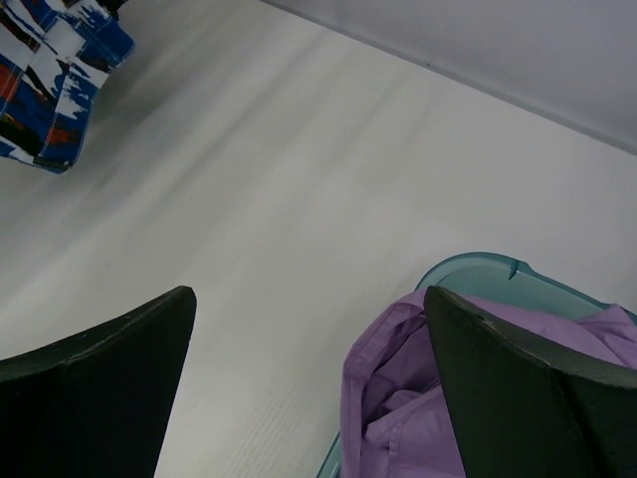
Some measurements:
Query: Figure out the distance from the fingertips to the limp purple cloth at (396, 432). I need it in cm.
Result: About 18.5 cm from the limp purple cloth at (396, 432).
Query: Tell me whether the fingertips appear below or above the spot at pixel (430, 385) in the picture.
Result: In the picture, the fingertips are above the spot at pixel (430, 385).
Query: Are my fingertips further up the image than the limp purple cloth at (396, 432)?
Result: Yes.
